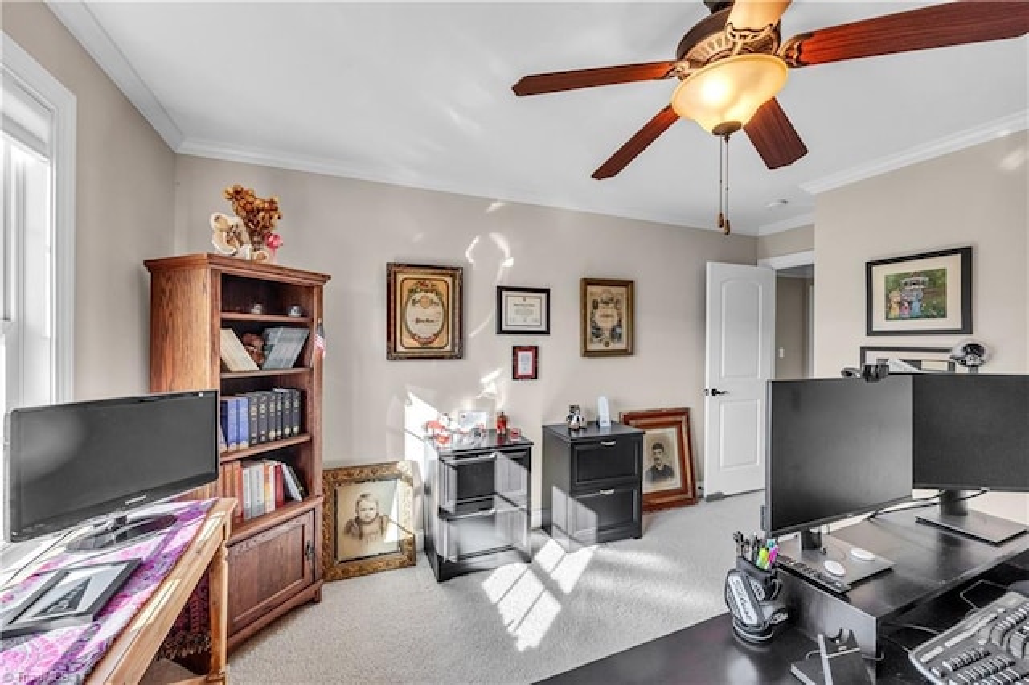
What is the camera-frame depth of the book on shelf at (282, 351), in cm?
227.1
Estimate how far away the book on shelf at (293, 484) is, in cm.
229.5
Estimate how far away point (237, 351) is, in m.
2.023
